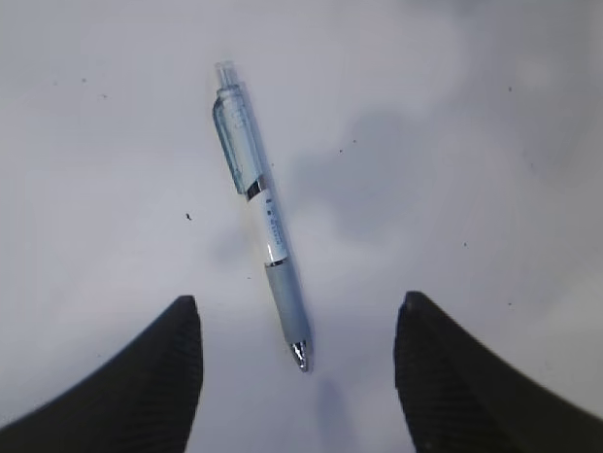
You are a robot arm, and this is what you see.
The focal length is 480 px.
Quick sanity check: the surface at 79,37 more than 20 inches out from the camera?
[1] No [2] Yes

1

Depth reading at the light-blue pen at 259,202?
[1] 9 inches [2] 5 inches

1

Checking: how far is the surface at 586,354 from my camera right now?
[1] 10 inches [2] 5 inches

1

Find the distance between the surface at 501,59 and the camera.
[1] 13 inches [2] 18 inches [3] 9 inches

3

